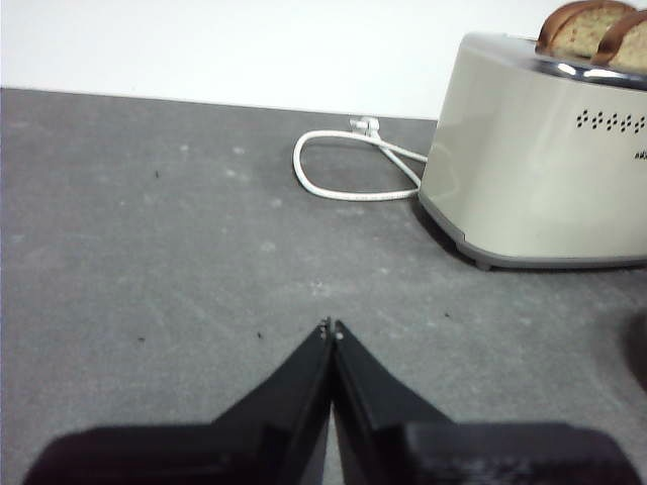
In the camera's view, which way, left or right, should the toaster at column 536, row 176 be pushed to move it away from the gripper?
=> right
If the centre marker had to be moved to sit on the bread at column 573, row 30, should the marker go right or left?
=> right
